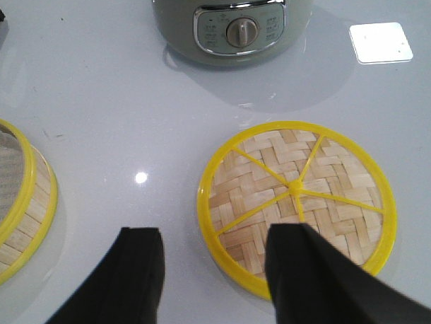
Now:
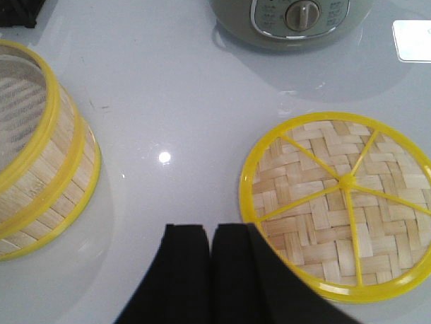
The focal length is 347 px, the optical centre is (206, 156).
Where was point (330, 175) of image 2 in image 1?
[280, 183]
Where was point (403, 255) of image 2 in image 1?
[354, 252]
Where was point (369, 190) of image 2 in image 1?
[317, 193]
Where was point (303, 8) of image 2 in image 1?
[241, 26]
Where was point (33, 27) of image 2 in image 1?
out of view
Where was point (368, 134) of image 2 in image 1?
[314, 139]
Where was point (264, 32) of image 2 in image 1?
[209, 50]
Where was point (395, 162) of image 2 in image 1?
[340, 164]
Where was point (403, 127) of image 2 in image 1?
[347, 130]
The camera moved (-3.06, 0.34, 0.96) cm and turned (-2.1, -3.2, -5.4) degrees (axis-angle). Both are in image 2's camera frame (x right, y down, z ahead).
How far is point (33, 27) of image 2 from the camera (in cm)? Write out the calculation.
Same point in image 1: out of view, so can't triangulate
Depth by eye ≈ 58.7 cm
